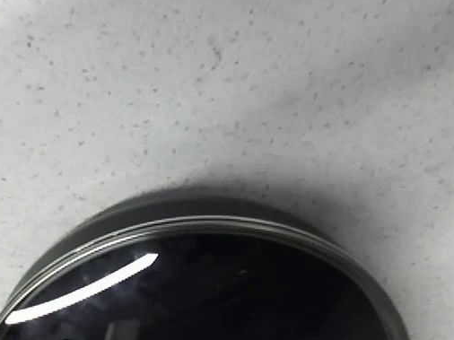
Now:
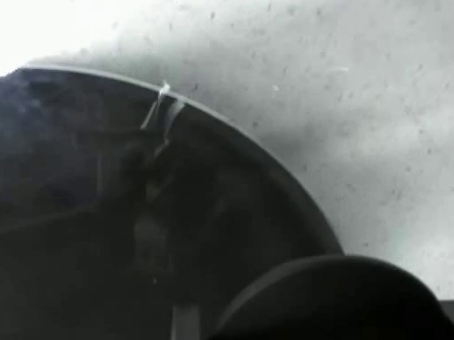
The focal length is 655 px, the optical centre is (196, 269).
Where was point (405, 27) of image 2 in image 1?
[414, 115]
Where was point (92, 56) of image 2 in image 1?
[193, 181]
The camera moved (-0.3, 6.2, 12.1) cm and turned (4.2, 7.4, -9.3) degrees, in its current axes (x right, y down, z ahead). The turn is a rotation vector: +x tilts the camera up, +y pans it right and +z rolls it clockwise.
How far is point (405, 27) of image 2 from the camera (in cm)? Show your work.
Same point in image 1: (414, 115)
Lens distortion: small
Corrected for the turn = (414, 115) rotated by (-4.2, -7.4, 9.3) degrees = (339, 198)
Parallax in y = 198 - 27 = 171 px
Pixels from centre = 198 - 269 = -71 px
Depth = (focal length * move down - pixels from centre * move ahead) / parallax = (655 * 6.2 - (-71) * 12.1) / 171 = (4061 - (-859.1)) / 171 = 4920.1 / 171 = 28.8 cm
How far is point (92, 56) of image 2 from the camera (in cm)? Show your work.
Same point in image 1: (193, 181)
Lens distortion: small
Corrected for the turn = (193, 181) rotated by (-4.2, -7.4, 9.3) degrees = (119, 223)
Parallax in y = 223 - 56 = 167 px
Pixels from centre = 223 - 269 = -46 px
Depth = (focal length * move down - pixels from centre * move ahead) / parallax = (655 * 6.2 - (-46) * 12.1) / 167 = (4061 - (-556.6)) / 167 = 4617.6 / 167 = 27.7 cm
